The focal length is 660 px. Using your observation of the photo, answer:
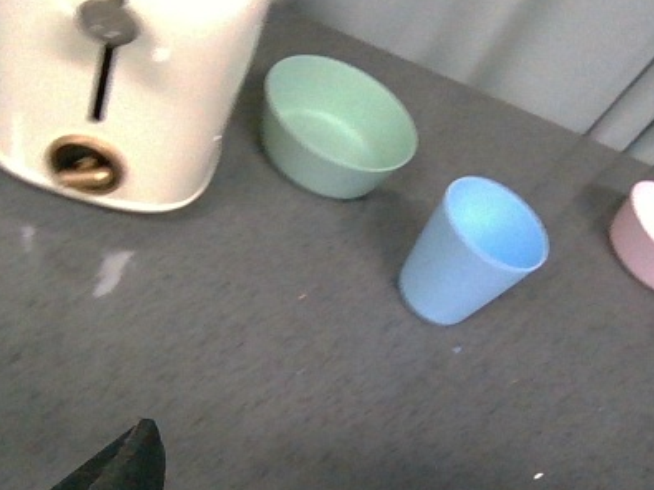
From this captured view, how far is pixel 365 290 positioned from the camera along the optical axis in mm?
444

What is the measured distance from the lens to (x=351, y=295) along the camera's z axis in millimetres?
436

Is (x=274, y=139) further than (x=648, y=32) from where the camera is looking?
No

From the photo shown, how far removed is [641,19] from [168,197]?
0.51m

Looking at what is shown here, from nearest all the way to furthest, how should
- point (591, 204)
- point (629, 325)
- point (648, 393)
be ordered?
point (648, 393) → point (629, 325) → point (591, 204)

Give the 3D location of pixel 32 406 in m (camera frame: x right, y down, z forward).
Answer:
(-0.136, 0.075, 0.305)

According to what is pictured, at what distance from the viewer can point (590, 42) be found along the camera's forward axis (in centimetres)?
66.7

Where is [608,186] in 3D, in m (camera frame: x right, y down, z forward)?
(0.298, -0.062, 0.691)

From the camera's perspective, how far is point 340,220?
478mm

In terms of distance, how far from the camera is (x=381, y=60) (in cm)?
66.0

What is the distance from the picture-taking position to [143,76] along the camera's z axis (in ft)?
1.02

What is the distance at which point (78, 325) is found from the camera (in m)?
0.34

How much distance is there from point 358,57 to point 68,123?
14.49 inches

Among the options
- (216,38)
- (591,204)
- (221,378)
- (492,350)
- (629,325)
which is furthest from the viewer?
(591,204)

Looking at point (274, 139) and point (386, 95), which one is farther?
point (386, 95)

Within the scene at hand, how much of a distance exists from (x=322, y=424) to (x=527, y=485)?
138 millimetres

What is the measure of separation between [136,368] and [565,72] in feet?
1.82

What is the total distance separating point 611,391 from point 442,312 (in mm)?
157

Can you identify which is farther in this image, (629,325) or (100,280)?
(629,325)

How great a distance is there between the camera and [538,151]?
0.67 metres

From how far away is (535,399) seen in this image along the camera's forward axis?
0.44 m

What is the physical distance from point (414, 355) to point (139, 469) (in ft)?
1.14

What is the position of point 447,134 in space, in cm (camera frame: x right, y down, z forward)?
(11.3, -10.1, 62.0)
